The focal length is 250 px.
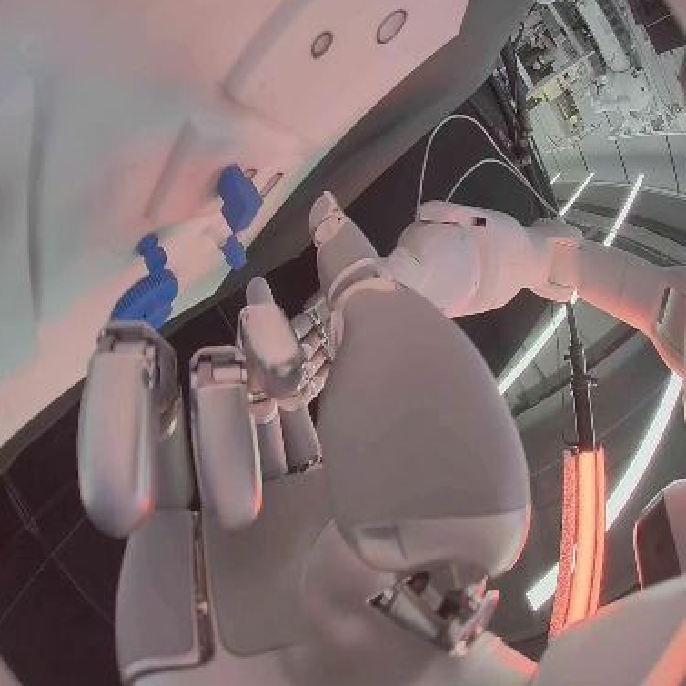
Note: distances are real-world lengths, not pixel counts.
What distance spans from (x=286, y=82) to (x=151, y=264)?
0.366ft

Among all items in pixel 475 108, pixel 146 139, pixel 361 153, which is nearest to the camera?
pixel 146 139

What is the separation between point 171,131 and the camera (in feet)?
0.229

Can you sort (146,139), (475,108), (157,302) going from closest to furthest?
(146,139)
(157,302)
(475,108)

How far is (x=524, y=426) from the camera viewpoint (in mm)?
2377

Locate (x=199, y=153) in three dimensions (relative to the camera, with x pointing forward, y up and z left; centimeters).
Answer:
(9.1, 7.2, 6.9)

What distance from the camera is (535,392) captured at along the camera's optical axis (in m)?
2.500

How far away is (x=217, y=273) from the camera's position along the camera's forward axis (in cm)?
27.5

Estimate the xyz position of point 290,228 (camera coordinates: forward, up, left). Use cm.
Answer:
(38.1, 15.1, 8.6)

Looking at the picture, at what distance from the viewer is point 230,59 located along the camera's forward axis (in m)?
0.062

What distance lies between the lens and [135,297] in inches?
5.30

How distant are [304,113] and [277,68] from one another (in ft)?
0.167

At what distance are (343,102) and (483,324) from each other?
1.181 metres

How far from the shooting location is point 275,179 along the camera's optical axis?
17.1 cm

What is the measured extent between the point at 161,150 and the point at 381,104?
0.207 meters

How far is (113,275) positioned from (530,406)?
3.476m

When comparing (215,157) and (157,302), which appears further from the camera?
(157,302)

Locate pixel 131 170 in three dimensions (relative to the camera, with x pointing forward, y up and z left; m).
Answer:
(0.067, 0.056, 0.086)

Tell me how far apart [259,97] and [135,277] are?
126 mm

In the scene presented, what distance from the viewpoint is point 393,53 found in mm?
121

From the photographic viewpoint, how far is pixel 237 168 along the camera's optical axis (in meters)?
0.118

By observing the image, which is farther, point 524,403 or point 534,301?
point 524,403

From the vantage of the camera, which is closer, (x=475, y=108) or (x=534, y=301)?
(x=475, y=108)
